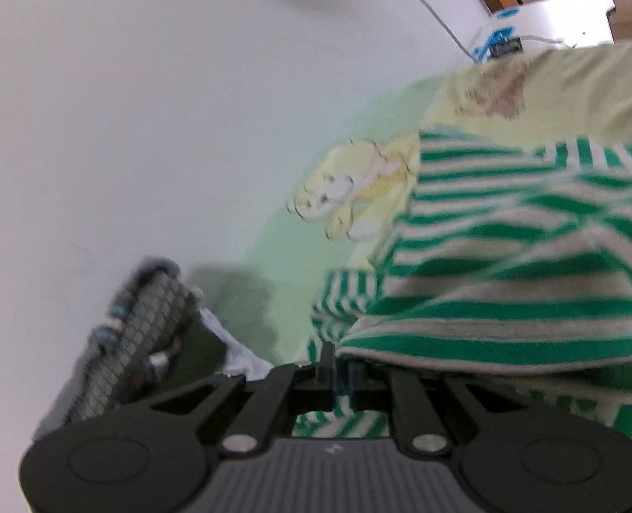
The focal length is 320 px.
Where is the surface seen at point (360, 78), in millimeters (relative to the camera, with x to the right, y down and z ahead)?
(82, -350, 560)

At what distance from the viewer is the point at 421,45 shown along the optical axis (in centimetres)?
63.5

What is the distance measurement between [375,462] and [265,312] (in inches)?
12.62

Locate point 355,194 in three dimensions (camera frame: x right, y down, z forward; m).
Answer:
(0.046, -0.073, 0.373)

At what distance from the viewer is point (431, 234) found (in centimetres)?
18.1

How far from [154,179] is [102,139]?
10.0cm

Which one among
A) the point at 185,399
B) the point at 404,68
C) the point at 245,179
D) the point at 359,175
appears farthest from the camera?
the point at 404,68

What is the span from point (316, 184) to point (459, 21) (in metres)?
0.781

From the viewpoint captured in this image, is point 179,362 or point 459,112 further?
point 459,112

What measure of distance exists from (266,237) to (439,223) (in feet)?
1.072

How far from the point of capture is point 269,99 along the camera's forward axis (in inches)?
18.89

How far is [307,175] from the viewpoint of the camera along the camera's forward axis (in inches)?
19.87

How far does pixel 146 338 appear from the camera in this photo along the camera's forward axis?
226 mm

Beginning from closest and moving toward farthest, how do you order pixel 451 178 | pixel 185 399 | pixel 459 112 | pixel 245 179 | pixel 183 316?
pixel 185 399 < pixel 451 178 < pixel 183 316 < pixel 459 112 < pixel 245 179

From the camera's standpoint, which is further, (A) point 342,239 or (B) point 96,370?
(A) point 342,239

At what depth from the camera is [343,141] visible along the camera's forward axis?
0.493 meters

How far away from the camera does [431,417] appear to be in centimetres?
6.6

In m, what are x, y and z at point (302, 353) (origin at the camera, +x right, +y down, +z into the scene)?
(-0.013, 0.084, 0.270)

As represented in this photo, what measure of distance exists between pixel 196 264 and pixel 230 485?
436 mm

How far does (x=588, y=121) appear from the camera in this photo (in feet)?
0.571

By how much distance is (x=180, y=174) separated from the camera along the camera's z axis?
424 millimetres

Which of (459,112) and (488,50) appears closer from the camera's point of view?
(459,112)

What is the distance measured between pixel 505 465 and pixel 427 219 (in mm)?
166
